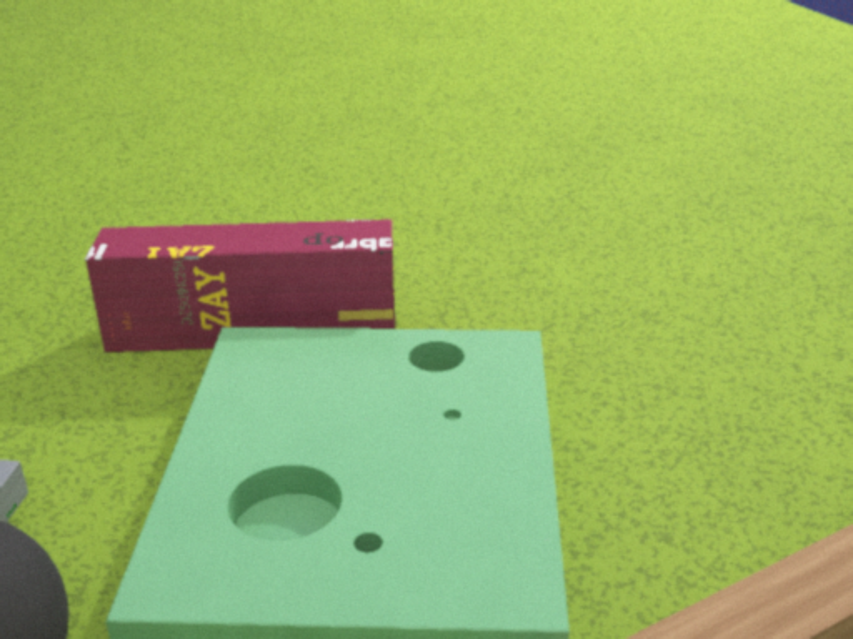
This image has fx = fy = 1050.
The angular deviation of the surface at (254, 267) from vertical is 0 deg.
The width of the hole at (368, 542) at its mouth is 1 centimetre.
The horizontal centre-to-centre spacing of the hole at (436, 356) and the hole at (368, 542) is 12 centimetres.
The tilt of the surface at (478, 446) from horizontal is 0 deg.
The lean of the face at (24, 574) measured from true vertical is 40 deg.
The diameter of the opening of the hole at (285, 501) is 4 centimetres.
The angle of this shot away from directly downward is 59 deg.
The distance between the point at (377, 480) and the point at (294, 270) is 14 centimetres.
